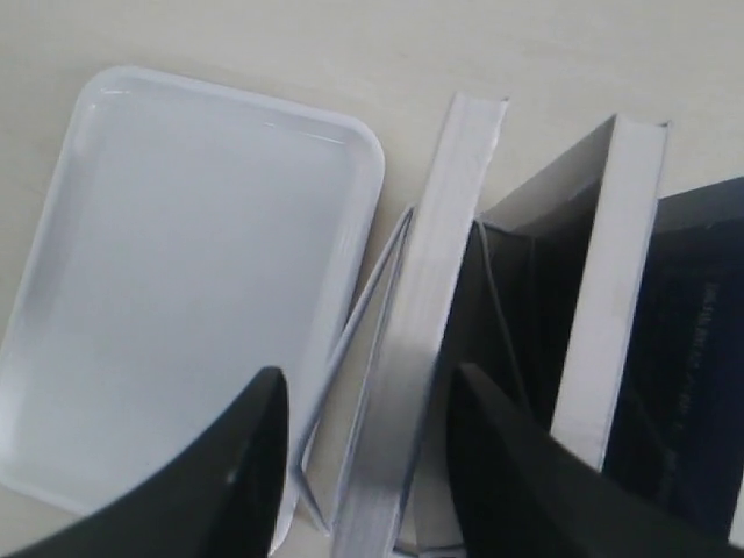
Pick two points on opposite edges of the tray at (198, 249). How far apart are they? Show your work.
Real size ≈ 19.5 cm
Edge pixels: (29, 258), (330, 351)
Apparent size = √((330 − 29)² + (351 − 258)²) = 315 px
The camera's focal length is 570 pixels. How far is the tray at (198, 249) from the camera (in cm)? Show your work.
Depth = focal length × real size ÷ apparent size = 570 × 19.5 ÷ 315 = 35.3 cm
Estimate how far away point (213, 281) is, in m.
0.342
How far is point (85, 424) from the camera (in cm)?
34.2
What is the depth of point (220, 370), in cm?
33.6
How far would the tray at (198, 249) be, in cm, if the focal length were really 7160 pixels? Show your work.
Depth = focal length × real size ÷ apparent size = 7160 × 19.5 ÷ 315 = 443.2 cm
